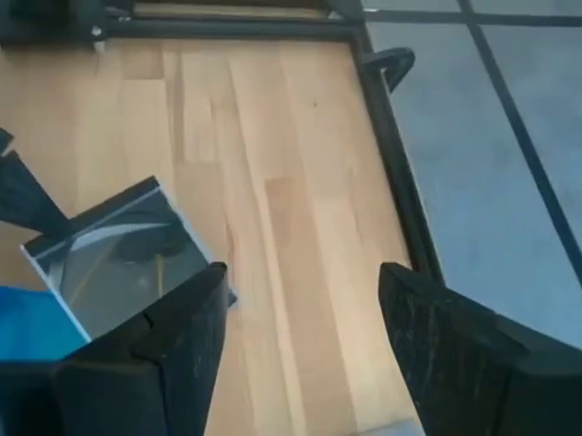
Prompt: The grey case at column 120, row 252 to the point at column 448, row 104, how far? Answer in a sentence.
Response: The distance of the grey case at column 120, row 252 from the point at column 448, row 104 is about 1.68 meters.

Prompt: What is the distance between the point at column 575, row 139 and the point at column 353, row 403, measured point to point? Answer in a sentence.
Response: The segment joining the point at column 575, row 139 and the point at column 353, row 403 has a length of 1.97 meters.

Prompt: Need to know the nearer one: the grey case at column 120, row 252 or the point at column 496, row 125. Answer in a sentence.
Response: Depth-wise, of the grey case at column 120, row 252 and the point at column 496, row 125, the nearer is the grey case at column 120, row 252.

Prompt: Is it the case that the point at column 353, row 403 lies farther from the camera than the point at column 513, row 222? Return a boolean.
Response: False

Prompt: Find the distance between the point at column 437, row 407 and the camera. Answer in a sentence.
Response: The distance from the camera to the point at column 437, row 407 comes out to 0.08 meters.

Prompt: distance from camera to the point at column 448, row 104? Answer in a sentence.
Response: In camera coordinates, the point at column 448, row 104 has a depth of 1.72 meters.

